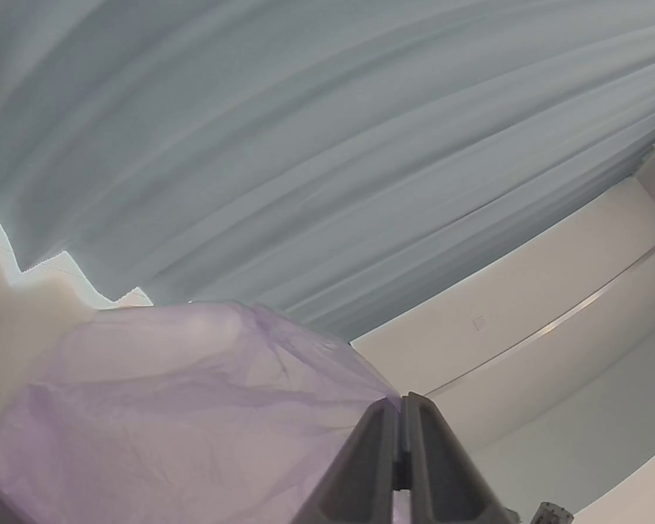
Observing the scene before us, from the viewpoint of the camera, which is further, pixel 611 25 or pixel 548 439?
pixel 548 439

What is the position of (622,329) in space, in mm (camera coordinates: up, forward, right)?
(-490, 1389, 1902)

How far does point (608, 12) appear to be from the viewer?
348 mm

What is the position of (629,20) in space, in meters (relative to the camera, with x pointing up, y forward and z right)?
(0.588, 0.357, 0.688)

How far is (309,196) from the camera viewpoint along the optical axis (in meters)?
0.678

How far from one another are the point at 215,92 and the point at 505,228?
1.352 meters

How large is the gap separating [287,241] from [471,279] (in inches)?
60.29

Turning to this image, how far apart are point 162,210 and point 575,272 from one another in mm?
2198

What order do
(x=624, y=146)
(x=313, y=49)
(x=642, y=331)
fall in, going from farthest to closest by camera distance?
(x=642, y=331) > (x=624, y=146) > (x=313, y=49)

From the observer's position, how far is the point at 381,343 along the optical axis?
1.984 metres

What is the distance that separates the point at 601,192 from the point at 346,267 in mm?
1941

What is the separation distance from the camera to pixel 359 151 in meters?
0.541

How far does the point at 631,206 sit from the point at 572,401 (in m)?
1.466

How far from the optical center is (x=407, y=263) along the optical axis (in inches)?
45.73

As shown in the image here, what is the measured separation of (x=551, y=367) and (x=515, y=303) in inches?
19.32

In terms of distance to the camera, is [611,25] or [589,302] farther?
[589,302]

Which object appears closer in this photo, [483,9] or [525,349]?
[483,9]

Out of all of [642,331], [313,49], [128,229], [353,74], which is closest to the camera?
[313,49]

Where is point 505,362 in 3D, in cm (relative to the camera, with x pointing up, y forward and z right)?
(-66.8, 167.8, 110.1)

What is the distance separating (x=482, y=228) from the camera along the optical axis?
1.156 meters

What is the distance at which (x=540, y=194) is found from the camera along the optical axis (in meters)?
1.089

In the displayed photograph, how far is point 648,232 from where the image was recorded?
1389 millimetres

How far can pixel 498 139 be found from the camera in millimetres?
664
